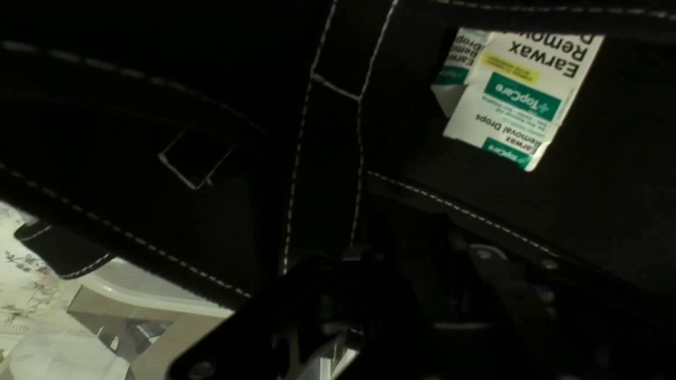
Q: Camera distance of the point at 593,65?
1: 16.3 cm
2: 31.6 cm
A: 1
Q: Need to know the nearer one: the point at 68,202 or the small white box at 523,100.
1: the point at 68,202
2: the small white box at 523,100
A: 1
Q: From the camera's viewpoint, is the point at 119,73 closer in than the point at 318,64?
1: No
2: Yes
A: 2
Q: I need to know if the point at 570,85 is closer than 12 cm to the camera.
1: No
2: Yes
A: 1
Q: I'd like the distance from the camera to the point at 544,130.
1: 32.8 cm
2: 17.1 cm
A: 2
